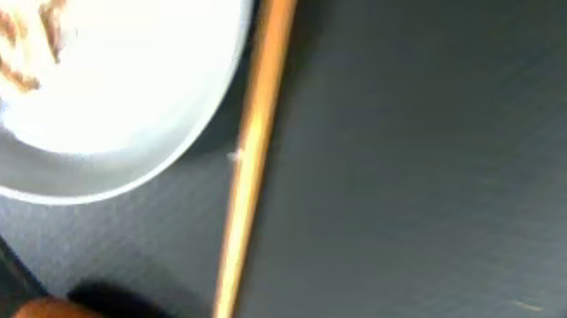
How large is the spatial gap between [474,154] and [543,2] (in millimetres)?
57

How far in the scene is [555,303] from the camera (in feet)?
0.65

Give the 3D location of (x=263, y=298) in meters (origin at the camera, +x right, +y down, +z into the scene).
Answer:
(-0.008, 0.061, 0.249)

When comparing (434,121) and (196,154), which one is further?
(196,154)

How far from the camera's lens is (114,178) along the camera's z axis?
24.4 cm

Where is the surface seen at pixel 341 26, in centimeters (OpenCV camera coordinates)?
(2.1, -4.8, 20.2)

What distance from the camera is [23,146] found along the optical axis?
0.27m

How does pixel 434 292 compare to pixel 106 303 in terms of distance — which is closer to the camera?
pixel 434 292

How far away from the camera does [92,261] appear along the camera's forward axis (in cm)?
27.9

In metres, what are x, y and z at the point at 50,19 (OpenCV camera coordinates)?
(-0.090, -0.055, 0.237)

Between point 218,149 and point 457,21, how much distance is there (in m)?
0.11

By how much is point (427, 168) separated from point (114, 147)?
0.435ft

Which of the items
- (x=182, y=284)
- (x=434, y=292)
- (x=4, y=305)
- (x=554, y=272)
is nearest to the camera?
(x=554, y=272)

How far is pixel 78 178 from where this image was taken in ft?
0.85

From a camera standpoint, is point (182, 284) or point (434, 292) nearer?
point (434, 292)

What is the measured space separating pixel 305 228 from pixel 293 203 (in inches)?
0.47

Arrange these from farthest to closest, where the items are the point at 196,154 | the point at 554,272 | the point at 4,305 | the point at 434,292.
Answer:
the point at 4,305 > the point at 196,154 > the point at 434,292 > the point at 554,272

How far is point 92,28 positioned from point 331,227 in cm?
12.4

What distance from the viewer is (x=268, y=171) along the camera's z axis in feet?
0.76

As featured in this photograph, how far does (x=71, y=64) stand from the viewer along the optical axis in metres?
0.24

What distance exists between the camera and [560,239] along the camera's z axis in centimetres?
19.2

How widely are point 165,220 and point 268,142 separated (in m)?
0.06

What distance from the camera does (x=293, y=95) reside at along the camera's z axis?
21.7 cm
